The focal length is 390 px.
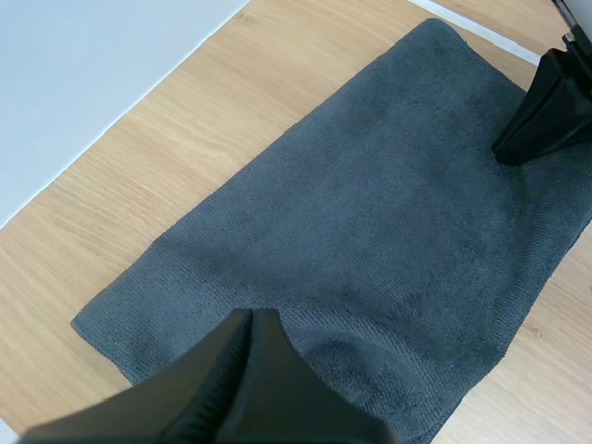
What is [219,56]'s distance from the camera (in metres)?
0.33

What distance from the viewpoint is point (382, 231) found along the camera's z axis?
265mm

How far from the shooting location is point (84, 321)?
0.24 m

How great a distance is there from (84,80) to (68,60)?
27mm

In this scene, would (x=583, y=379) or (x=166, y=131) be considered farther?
(x=166, y=131)

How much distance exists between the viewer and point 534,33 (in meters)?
0.34

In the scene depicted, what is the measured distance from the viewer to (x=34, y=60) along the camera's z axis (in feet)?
1.05

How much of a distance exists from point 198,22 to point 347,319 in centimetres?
27.3

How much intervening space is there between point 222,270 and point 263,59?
0.18 meters

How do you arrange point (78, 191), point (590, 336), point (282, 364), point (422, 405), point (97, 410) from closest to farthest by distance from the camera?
point (97, 410)
point (282, 364)
point (422, 405)
point (590, 336)
point (78, 191)

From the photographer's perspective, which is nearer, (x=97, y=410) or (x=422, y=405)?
(x=97, y=410)

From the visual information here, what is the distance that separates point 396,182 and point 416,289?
7.7cm

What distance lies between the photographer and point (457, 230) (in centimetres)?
26.4

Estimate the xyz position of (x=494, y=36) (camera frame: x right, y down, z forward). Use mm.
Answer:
(169, -158, 334)

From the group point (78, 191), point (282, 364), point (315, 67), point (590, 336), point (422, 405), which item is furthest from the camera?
point (315, 67)

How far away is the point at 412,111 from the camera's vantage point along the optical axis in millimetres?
300

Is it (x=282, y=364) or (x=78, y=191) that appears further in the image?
(x=78, y=191)

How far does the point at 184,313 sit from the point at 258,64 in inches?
8.09

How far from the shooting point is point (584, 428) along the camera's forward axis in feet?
0.74

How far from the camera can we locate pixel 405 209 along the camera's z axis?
0.27m

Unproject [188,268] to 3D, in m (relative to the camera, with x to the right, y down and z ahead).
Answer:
(-0.069, 0.030, 0.253)

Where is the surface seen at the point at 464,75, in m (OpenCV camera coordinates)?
(0.134, -0.117, 0.311)

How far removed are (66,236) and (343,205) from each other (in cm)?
19.2
